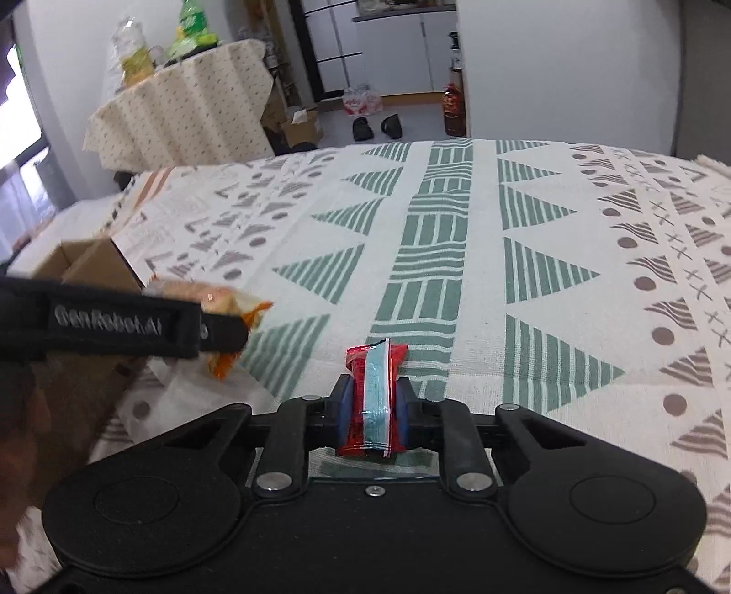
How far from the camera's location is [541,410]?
14.9 centimetres

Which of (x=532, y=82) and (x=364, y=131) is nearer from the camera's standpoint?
(x=532, y=82)

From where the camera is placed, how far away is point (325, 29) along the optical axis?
7.662ft

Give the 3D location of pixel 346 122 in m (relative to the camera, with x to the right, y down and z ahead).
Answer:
(-0.198, -1.234, 2.139)

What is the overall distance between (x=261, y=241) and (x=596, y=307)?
0.292m

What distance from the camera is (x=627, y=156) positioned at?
1.035 ft

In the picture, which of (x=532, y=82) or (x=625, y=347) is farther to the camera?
(x=532, y=82)

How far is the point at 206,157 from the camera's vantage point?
72.9cm

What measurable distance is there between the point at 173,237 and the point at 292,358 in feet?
1.054

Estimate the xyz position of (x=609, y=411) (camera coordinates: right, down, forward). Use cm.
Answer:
(12.0, 5.7, 13.8)

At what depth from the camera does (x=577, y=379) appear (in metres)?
0.156

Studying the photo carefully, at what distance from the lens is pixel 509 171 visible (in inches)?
12.99

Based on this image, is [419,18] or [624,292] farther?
[419,18]

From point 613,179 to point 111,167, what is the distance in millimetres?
1036

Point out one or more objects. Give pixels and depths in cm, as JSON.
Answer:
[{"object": "cloth", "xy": [525, 256], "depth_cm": 23.1}, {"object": "crackers", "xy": [210, 297], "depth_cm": 16.0}]

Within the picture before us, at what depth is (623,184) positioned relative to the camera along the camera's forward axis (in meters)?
0.274

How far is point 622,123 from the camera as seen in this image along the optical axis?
3.159ft

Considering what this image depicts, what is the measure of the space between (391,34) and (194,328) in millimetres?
2646
